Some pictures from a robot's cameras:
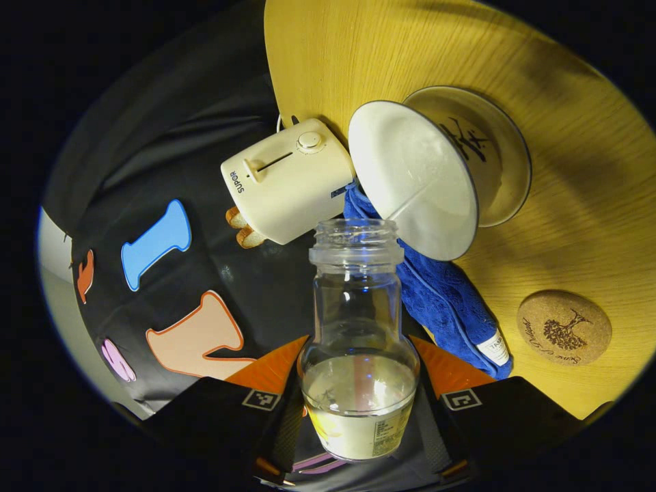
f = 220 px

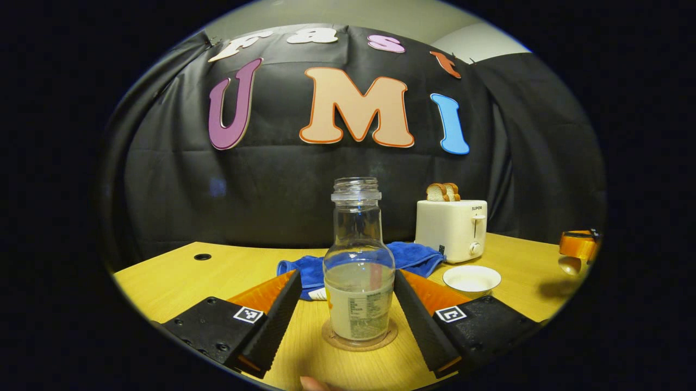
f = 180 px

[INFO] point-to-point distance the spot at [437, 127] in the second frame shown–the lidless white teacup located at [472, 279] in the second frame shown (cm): 60.1
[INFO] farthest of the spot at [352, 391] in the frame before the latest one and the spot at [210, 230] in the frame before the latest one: spot at [210, 230] in the frame before the latest one
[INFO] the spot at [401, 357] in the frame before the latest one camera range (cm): 8.3
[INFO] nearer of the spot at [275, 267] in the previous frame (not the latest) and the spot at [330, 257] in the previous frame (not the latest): spot at [330, 257] in the previous frame (not the latest)
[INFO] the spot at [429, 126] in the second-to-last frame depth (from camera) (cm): 6.1
